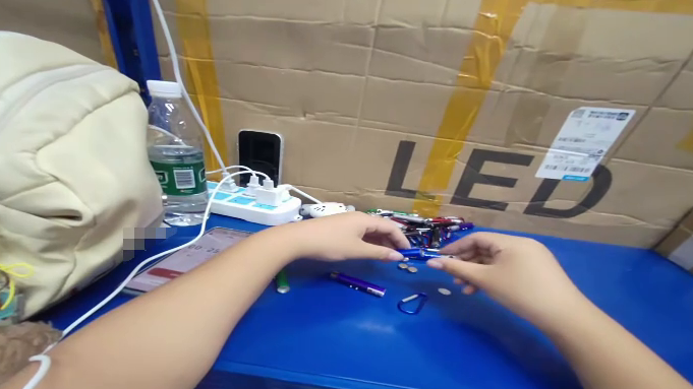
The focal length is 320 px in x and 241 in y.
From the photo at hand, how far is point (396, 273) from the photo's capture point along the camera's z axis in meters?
0.365

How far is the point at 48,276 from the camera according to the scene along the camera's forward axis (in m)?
0.205

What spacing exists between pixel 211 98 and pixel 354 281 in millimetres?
416

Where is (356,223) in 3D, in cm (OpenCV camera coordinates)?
(1.0, 3.8, 30.8)

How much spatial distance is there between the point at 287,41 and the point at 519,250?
17.21 inches

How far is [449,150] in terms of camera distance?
1.685ft

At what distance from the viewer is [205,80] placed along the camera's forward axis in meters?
0.498

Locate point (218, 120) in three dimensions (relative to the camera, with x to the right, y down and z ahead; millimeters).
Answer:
(-200, -147, 522)

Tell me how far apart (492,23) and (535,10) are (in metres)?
0.047

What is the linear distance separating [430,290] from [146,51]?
54.1 cm

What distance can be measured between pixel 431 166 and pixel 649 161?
11.80 inches

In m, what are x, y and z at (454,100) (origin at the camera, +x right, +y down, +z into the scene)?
(0.147, -0.165, 0.477)

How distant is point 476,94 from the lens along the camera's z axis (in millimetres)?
472

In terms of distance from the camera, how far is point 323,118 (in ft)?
1.668

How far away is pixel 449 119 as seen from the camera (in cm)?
49.2

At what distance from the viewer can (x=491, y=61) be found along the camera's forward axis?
44.9 centimetres

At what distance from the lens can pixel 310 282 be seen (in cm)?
32.2

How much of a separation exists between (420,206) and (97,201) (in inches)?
18.18
